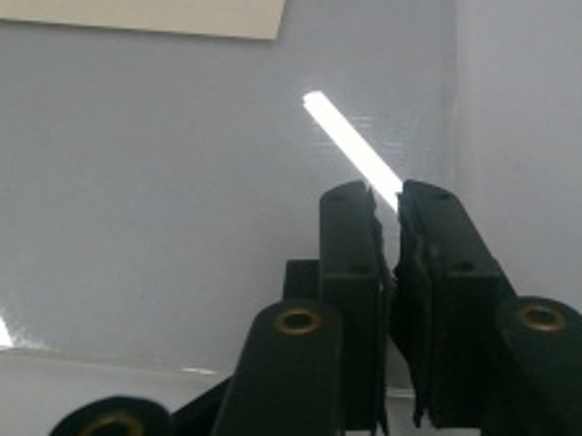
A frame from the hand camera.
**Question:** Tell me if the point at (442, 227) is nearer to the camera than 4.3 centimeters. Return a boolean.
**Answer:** false

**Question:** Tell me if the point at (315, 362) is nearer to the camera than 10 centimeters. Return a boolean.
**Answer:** true

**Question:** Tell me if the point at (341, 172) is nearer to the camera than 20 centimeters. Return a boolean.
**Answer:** true

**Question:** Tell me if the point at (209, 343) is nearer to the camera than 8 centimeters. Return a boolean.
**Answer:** false

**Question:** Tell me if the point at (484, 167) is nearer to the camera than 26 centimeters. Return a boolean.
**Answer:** true

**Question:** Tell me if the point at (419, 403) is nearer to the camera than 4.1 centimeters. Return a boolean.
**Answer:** false

